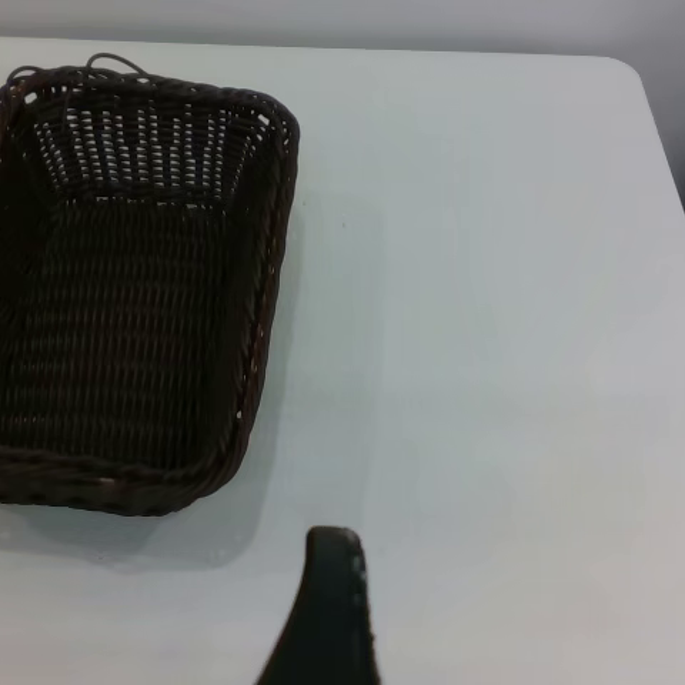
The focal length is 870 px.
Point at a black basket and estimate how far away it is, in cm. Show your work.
Location: (93, 298)
Edges: (32, 504), (145, 73)
Span in pixels = √((145 − 32)² + (504 − 73)²) = 446 px
True span ≈ 29.7 cm
Distance from the camera = focal length × true span / span in pixels = 870 × 29.7 / 446 = 57.9 cm
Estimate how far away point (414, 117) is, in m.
0.712
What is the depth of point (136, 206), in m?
0.646
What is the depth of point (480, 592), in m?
0.484
